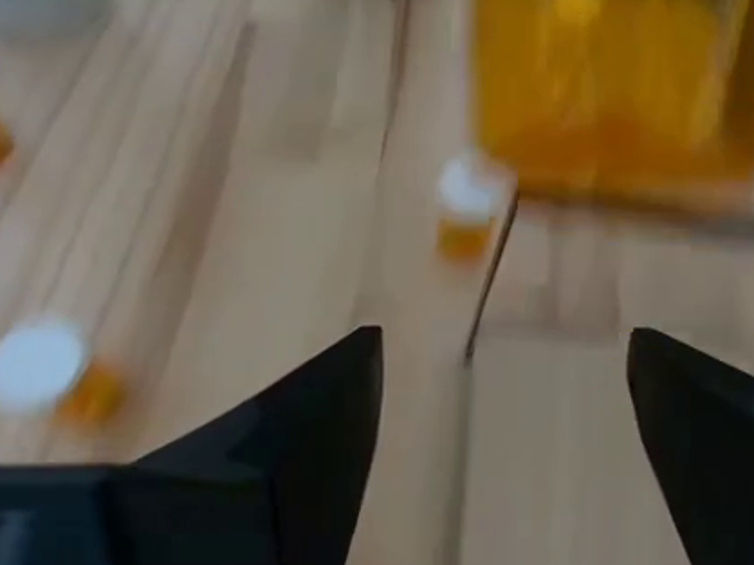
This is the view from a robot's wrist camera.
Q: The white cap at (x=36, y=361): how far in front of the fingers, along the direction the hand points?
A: 6.4 inches
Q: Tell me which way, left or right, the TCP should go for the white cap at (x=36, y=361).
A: left
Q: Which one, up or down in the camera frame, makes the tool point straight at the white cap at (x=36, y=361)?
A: down
